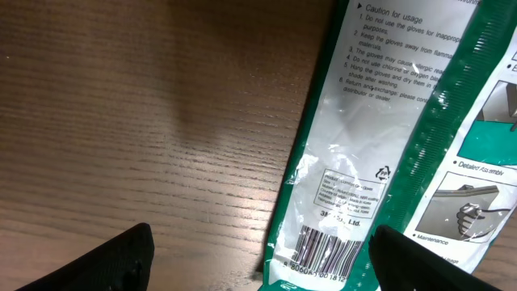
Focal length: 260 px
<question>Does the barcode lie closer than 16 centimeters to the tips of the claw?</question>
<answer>Yes</answer>
